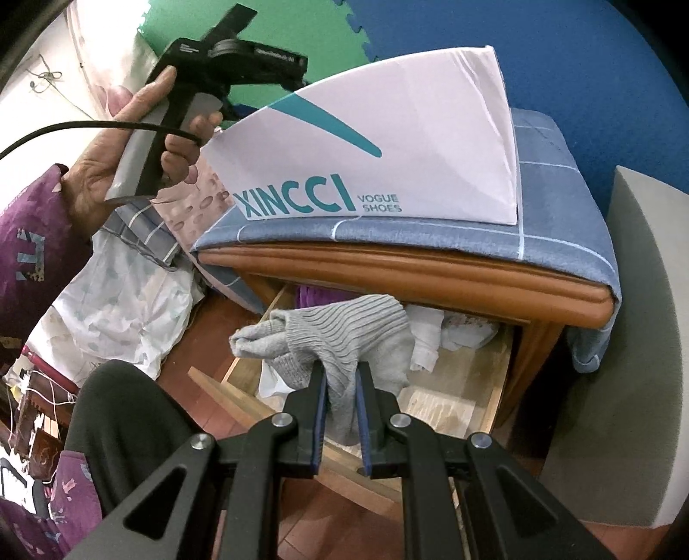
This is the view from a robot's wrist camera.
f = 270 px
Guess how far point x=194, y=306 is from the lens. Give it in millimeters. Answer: Approx. 1162 millimeters
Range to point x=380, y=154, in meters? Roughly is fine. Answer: Approx. 0.15 meters
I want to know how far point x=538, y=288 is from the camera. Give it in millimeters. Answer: Approx. 118 millimeters
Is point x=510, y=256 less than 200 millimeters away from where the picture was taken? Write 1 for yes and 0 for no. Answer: 1
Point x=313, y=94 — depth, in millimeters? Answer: Approx. 129 millimeters
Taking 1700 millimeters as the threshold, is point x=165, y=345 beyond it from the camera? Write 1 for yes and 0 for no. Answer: 0
